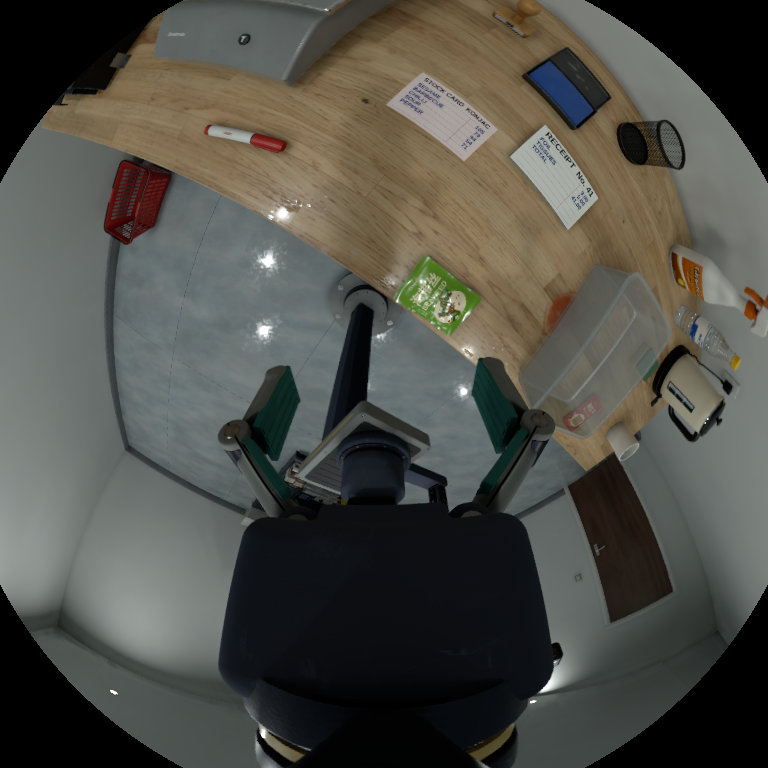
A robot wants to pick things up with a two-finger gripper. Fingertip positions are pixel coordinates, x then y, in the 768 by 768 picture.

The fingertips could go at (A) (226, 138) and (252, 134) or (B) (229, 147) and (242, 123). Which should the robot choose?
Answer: B

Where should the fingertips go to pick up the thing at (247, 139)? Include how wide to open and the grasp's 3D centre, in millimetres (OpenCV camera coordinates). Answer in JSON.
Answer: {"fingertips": [[239, 149], [251, 125]], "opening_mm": 39, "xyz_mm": [-185, -328, 200]}

